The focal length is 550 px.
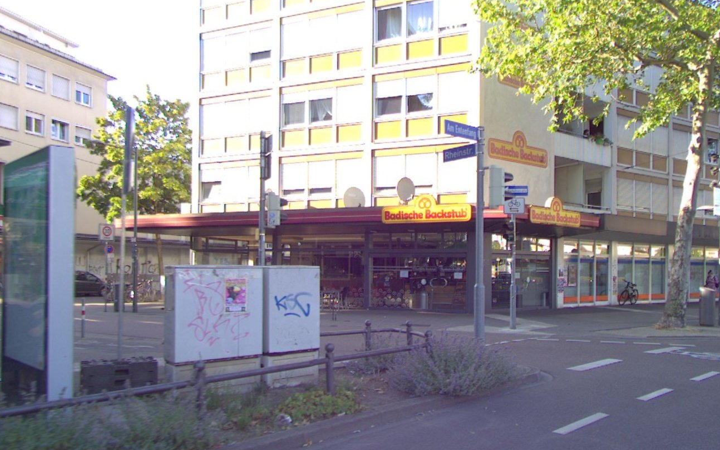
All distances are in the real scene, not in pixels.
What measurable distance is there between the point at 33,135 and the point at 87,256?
8867 millimetres

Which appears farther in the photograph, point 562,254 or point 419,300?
point 562,254

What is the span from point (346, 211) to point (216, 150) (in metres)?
8.08

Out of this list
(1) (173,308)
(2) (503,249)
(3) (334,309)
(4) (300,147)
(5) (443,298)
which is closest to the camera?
(1) (173,308)

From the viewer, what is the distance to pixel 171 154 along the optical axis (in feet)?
103

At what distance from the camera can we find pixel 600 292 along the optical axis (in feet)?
80.5

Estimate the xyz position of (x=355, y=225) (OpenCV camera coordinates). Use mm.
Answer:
(-168, 17, 20084)

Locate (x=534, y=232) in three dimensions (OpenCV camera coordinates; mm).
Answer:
(6792, 286, 21767)

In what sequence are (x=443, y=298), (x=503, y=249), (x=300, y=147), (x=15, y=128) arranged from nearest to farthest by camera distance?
(x=503, y=249)
(x=300, y=147)
(x=443, y=298)
(x=15, y=128)

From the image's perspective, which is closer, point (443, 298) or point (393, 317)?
point (393, 317)

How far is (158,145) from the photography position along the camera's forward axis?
92.2ft

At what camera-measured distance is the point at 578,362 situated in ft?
29.3

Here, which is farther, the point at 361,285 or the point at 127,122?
the point at 361,285

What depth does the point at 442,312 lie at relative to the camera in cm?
1915

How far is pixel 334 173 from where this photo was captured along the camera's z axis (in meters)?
22.0

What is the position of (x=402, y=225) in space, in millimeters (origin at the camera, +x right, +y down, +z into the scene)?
(1501, 34, 19851)

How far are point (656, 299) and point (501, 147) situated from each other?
42.0 ft

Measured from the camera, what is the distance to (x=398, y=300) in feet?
74.9

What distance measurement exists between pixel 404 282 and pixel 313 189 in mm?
6511

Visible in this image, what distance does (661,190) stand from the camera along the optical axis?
27496 mm

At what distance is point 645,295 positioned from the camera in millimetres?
26490

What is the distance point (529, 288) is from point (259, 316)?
18.6 meters

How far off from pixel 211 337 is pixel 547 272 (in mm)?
19288
